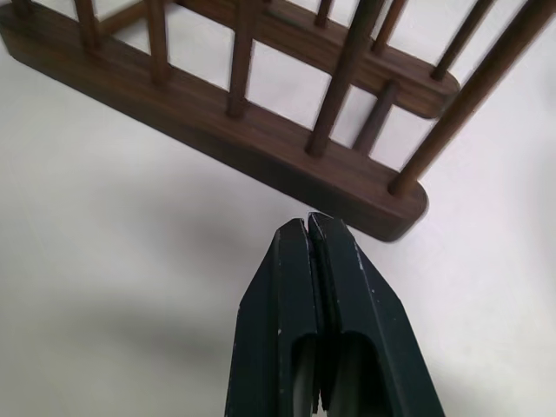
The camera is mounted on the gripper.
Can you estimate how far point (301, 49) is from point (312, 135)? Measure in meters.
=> 0.101 m.
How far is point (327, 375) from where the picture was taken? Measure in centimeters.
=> 6.5 cm.
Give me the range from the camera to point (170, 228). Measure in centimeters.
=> 13.4 cm.
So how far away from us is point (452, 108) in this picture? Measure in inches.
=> 4.6 in.
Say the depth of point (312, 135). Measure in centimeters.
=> 14.5 cm.
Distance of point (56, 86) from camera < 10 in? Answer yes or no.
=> Yes.
